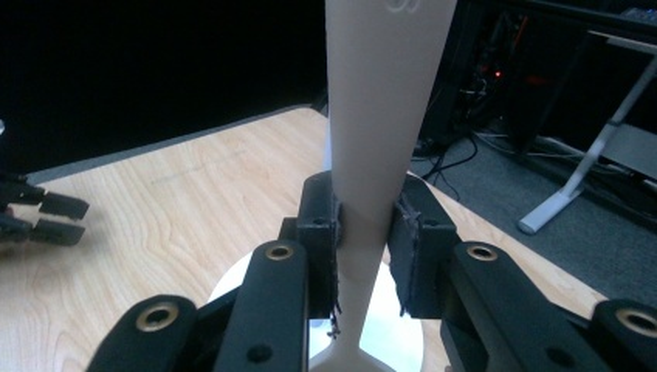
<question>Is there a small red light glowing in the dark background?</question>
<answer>Yes, there is.</answer>
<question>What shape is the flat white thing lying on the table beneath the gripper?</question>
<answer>Round, like a disc</answer>
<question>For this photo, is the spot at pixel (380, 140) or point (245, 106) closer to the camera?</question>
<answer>spot at pixel (380, 140)</answer>
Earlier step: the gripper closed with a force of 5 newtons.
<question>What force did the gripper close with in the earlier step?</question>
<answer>The gripper closed with a force of 5 newtons.</answer>
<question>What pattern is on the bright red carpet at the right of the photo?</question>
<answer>The carpet isn't bright red; it is dark grey.</answer>
